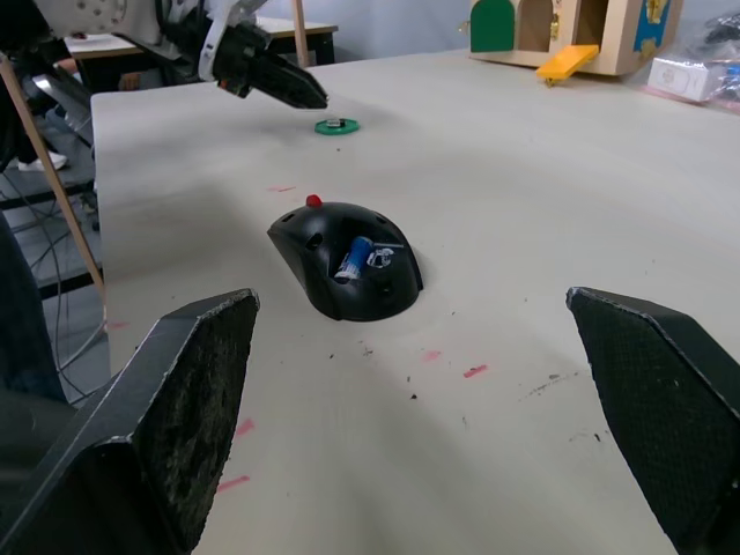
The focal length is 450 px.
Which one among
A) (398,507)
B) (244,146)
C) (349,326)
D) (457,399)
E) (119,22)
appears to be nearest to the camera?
(398,507)

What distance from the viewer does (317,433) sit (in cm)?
16.2

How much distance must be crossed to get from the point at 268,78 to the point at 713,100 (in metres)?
0.49

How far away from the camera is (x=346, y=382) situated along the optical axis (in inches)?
7.21

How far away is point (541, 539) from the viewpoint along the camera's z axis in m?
0.12

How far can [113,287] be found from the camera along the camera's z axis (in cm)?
24.9

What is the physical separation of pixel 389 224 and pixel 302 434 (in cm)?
11.9

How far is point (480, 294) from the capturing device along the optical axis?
22.8cm

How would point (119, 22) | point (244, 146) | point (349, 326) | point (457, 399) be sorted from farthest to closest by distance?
point (244, 146) → point (119, 22) → point (349, 326) → point (457, 399)

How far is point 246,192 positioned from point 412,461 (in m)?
0.26

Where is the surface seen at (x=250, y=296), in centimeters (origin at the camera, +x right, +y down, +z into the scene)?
(-2.6, 0.5, 10.2)

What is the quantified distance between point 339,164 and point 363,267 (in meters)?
0.20

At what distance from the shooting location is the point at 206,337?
7.5 centimetres

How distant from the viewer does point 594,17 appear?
0.59 metres

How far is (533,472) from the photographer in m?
0.14

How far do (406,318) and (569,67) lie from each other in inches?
20.21

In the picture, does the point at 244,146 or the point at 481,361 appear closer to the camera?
the point at 481,361

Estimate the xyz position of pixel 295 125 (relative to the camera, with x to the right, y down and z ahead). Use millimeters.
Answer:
(-79, -166, 502)

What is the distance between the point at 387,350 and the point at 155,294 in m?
0.13

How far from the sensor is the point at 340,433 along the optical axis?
0.531ft

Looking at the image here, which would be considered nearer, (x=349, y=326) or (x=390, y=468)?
(x=390, y=468)

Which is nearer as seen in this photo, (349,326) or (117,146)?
(349,326)

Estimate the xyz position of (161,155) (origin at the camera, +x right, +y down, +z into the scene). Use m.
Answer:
(-0.197, -0.114, 0.433)
